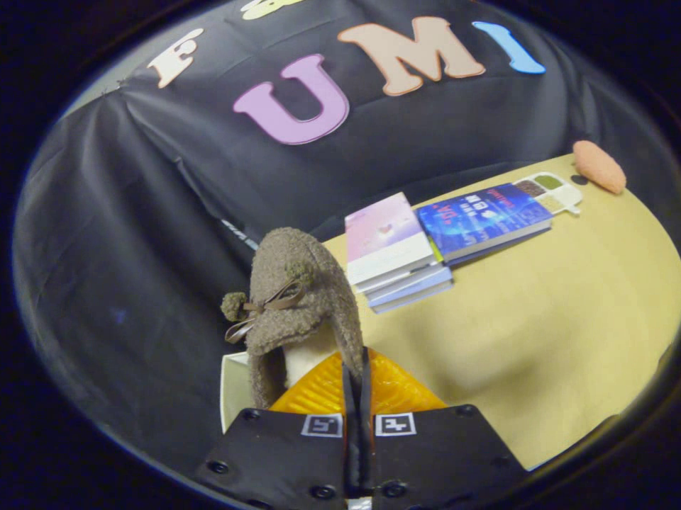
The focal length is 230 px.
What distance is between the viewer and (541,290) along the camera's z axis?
0.288 meters

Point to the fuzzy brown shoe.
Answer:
(296,297)

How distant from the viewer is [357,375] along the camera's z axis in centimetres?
10.9

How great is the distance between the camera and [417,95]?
481 millimetres

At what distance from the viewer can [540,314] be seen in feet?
0.865

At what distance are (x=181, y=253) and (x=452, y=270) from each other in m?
0.779

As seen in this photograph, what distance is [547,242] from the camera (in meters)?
0.332

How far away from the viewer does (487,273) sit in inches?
14.77

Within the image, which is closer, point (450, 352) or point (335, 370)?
point (335, 370)

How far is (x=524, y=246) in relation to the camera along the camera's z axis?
360 mm

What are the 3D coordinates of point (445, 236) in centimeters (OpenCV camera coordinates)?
(19.6, -4.1, 40.7)

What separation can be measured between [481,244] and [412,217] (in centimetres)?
15.2

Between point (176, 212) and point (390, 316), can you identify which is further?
point (176, 212)

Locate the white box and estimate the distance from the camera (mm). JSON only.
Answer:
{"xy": [233, 389], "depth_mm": 287}

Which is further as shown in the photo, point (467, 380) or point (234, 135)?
point (234, 135)

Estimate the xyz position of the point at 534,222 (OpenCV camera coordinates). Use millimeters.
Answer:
(374, -78, 333)

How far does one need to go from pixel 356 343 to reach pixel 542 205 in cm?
51.4

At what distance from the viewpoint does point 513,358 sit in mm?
247

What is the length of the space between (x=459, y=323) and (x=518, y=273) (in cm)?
15.8
